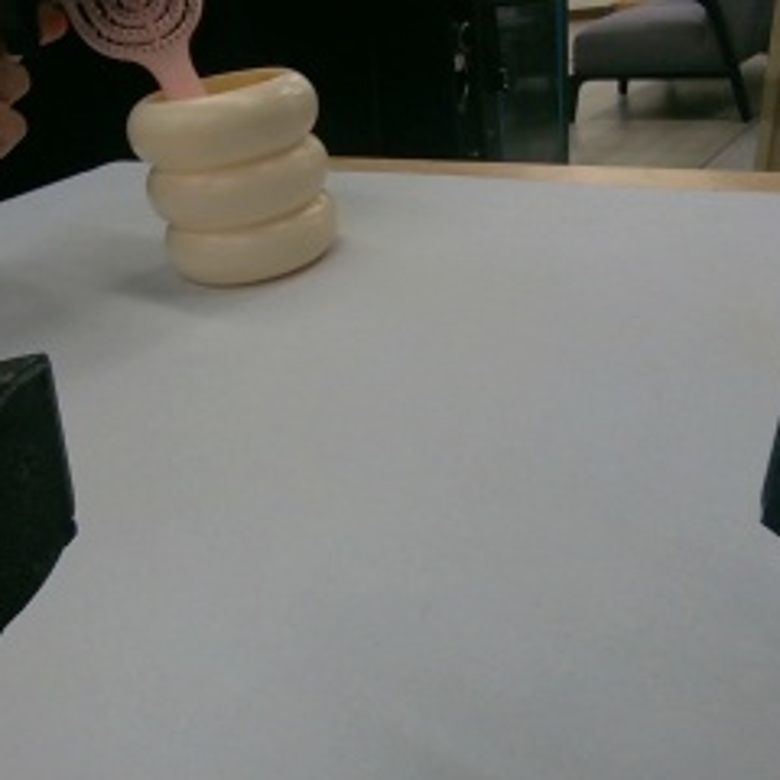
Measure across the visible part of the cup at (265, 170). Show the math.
True size ~ 9.9 cm
Edges: (153, 205), (327, 151)
Apparent size = sqrt((327 - 153)**2 + (205 - 151)**2) = 182 px
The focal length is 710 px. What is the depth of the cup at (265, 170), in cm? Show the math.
Depth = focal length * true size / apparent size = 710 * 9.9 / 182 = 38.6 cm
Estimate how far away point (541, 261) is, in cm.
35.9
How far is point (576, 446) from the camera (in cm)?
22.9
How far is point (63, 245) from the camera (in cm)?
52.0
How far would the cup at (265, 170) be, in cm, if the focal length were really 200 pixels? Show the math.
Depth = focal length * true size / apparent size = 200 * 9.9 / 182 = 10.9 cm
